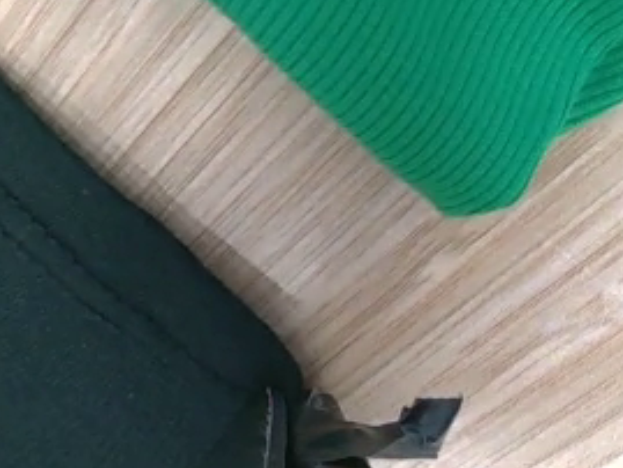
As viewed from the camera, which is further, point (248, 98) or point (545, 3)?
point (248, 98)

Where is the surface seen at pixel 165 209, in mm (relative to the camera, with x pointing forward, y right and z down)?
(143, -23, -4)

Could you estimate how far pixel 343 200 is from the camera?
135mm

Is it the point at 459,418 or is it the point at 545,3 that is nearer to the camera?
the point at 545,3

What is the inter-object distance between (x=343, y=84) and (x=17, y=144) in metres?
0.063

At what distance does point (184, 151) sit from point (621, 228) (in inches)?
2.55

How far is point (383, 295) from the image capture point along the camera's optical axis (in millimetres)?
139

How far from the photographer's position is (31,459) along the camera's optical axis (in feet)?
0.573

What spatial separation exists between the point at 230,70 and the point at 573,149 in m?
0.049

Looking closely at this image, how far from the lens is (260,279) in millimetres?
143

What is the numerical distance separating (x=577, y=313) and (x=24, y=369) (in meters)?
0.099

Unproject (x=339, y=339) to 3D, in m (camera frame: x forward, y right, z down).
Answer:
(0.144, 0.004, 0.017)

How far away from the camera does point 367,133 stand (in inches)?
4.41

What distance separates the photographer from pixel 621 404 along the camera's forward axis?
0.445ft

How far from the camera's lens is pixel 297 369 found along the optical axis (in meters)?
0.147

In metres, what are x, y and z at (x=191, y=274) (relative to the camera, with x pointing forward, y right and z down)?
(0.146, -0.019, 0.007)

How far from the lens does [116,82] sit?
13.8cm

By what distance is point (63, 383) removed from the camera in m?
0.164

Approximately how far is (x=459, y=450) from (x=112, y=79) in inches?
3.13

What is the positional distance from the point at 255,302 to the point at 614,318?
5.5 centimetres
